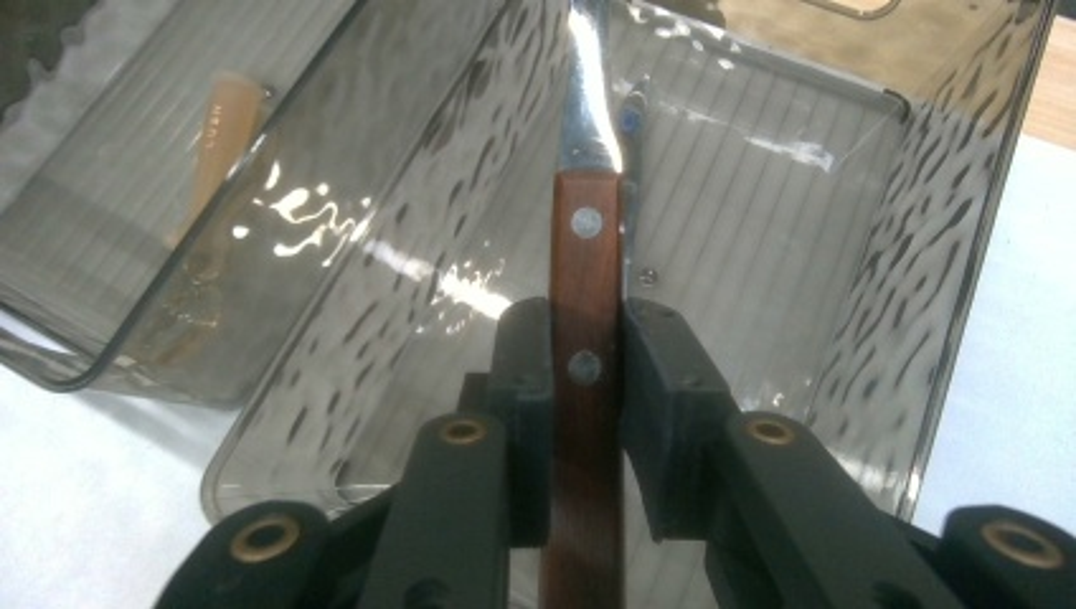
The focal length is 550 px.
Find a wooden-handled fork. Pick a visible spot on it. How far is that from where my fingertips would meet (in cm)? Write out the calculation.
Where the fingertips would meet: pixel (580, 336), depth ≈ 11.2 cm
Wooden-handled fork: pixel (584, 290), depth ≈ 8.5 cm
Forward = object depth - fingertip depth = 8.5 - 11.2 = -2.7 cm
Right of the fingertips ≈ -0.1 cm
Down from the fingertips ≈ -0.9 cm
Straight-line distance = sqrt(forward^2 + right^2 + down^2) = sqrt((-2.7)^2 + (-0.1)^2 + (-0.9)^2) = 2.8 cm
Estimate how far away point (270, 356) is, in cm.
21.5
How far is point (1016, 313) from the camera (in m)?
0.22
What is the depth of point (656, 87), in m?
0.25
